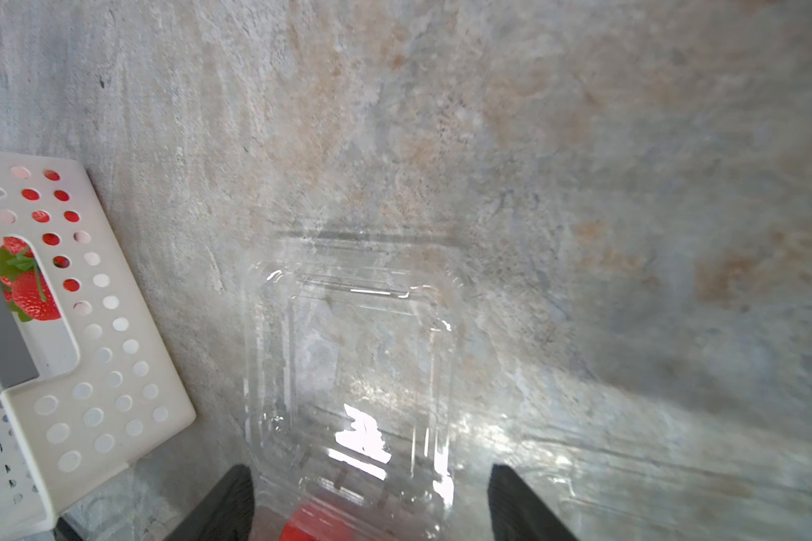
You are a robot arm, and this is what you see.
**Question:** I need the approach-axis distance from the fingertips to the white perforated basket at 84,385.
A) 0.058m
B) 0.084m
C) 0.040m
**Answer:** B

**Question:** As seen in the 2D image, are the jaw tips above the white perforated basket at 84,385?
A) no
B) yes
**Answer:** A

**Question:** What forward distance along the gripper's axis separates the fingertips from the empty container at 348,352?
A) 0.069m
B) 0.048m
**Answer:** A

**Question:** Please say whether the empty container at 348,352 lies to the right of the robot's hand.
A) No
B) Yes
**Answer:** A

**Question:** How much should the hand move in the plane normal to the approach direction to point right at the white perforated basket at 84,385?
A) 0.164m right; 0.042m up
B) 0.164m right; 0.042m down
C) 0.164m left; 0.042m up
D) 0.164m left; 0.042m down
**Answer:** D

